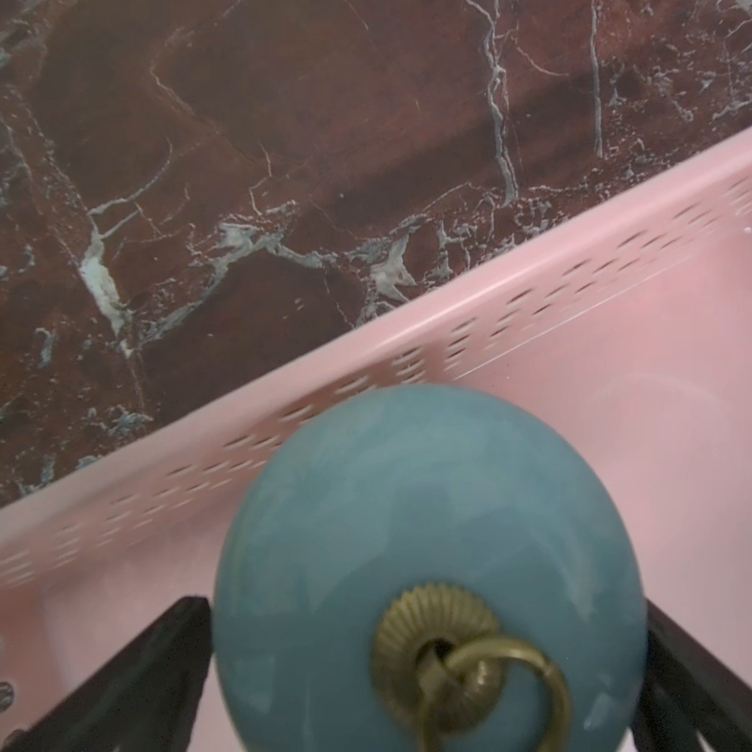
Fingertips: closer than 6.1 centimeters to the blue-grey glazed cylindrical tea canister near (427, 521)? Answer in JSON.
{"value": true}
